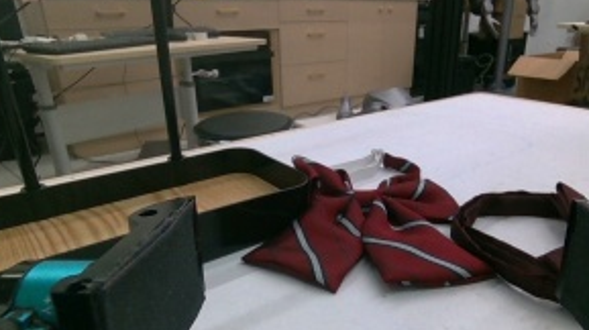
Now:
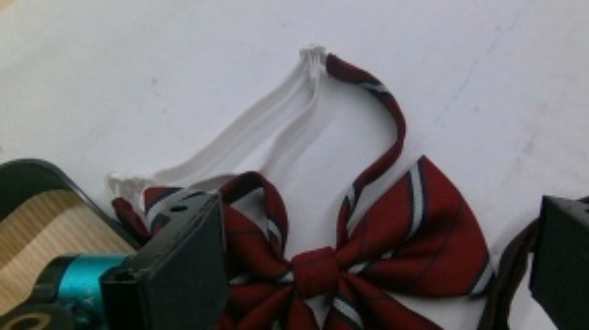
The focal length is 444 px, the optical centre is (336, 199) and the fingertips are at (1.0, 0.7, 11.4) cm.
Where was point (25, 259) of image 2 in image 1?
[223, 186]
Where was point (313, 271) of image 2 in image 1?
[365, 194]
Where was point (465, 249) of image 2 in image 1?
[447, 205]
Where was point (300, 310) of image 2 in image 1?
[355, 205]
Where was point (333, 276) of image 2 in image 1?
[374, 195]
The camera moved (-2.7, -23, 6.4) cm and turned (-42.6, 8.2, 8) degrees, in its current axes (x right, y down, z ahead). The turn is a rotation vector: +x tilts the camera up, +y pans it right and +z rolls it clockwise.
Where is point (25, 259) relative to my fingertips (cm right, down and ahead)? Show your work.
In image 1: (223, 186)
Lens distortion: small
With the camera's turn undone = (223, 186) rotated by (42.6, -8.2, -8) degrees = (58, -214)
Shift in y = -214 − 259 = -473 px
Pixels from centre = -214 − 199 = -413 px
Depth = (focal length × move down − pixels from centre × move ahead) / shift = (444 × (-23) − (-413) × 6.4) / (-473) = (-10212 − (-2643.2)) / (-473) = -7568.8 / (-473) = 16.0 cm
Right of the camera = (x − centre x) × depth / focal length = (25 − 336) × 16.0 / 444 = -11.2 cm
Down from the camera = (y − centre y) × depth / focal length = (259 − 199) × 16.0 / 444 = 2.2 cm
Offset = (right, down, depth) − fingertips = (-11.2, 2.2, 16.0) − (1.0, 0.7, 11.4) = (-12.2, 1.5, 4.6) cm
Between the fingers? no
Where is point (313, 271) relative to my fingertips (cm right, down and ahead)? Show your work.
In image 1: (365, 194)
Lens distortion: small
With the camera's turn undone = (365, 194) rotated by (42.6, -8.2, -8) degrees = (265, -219)
Shift in y = -219 − 271 = -490 px
Pixels from centre = -219 − 199 = -418 px
Depth = (focal length × move down − pixels from centre × move ahead) / shift = (444 × (-23) − (-418) × 6.4) / (-490) = (-10212 − (-2675.2)) / (-490) = -7536.8 / (-490) = 15.4 cm
Right of the camera = (x − centre x) × depth / focal length = (313 − 336) × 15.4 / 444 = -0.8 cm
Down from the camera = (y − centre y) × depth / focal length = (271 − 199) × 15.4 / 444 = 2.5 cm
Offset = (right, down, depth) − fingertips = (-0.8, 2.5, 15.4) − (1.0, 0.7, 11.4) = (-1.8, 1.8, 4.0) cm
Between the fingers? no
